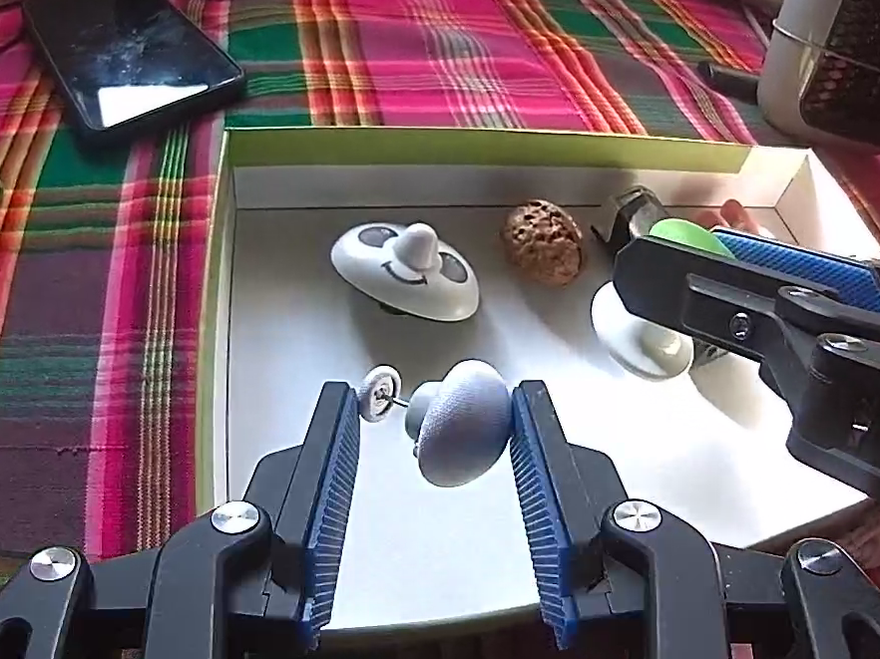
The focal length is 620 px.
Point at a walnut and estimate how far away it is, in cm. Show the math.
Location: (541, 243)
Edge pixels: (513, 210), (576, 278)
Size in the image = sqrt((576 - 513)^2 + (278 - 210)^2) = 93 px
Actual size ≈ 3.0 cm
Depth = focal length * actual size / size in the image = 620 * 3.0 / 93 = 20.0 cm
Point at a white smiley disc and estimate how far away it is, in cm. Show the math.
Location: (402, 267)
Edge pixels: (343, 234), (479, 302)
Size in the image = sqrt((479 - 343)^2 + (302 - 234)^2) = 152 px
Actual size ≈ 4.5 cm
Depth = focal length * actual size / size in the image = 620 * 4.5 / 152 = 18.4 cm
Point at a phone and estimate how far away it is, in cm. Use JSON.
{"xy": [129, 54], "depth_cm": 25.2}
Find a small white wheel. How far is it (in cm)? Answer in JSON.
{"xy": [378, 394], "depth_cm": 12.6}
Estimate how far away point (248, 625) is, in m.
0.064
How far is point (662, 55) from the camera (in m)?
0.357
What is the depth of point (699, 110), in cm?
31.4
